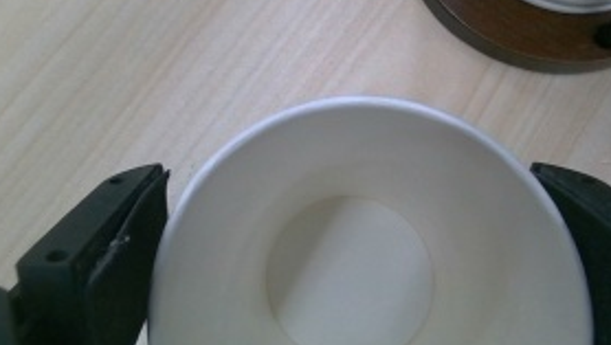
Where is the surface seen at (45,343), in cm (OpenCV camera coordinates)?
(-3.5, 2.3, 6.4)

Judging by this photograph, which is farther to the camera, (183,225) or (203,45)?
(203,45)

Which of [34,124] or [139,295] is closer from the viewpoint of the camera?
[139,295]

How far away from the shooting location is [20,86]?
0.171 m

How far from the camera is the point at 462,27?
158 millimetres

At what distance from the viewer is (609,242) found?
7.0 centimetres

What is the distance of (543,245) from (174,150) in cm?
12.3

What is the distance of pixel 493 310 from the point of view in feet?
0.295

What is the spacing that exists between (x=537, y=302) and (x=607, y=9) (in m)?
0.118

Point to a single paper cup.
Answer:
(370, 293)

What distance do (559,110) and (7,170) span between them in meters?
0.192

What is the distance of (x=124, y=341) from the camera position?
0.073 meters

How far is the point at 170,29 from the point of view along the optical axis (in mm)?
171

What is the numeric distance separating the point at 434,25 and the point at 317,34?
0.041m

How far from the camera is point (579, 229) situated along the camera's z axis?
76 millimetres

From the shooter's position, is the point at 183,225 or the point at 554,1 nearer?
the point at 183,225

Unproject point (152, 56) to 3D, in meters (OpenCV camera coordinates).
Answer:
(-0.055, -0.042, 0.170)

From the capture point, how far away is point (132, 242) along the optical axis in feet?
0.249
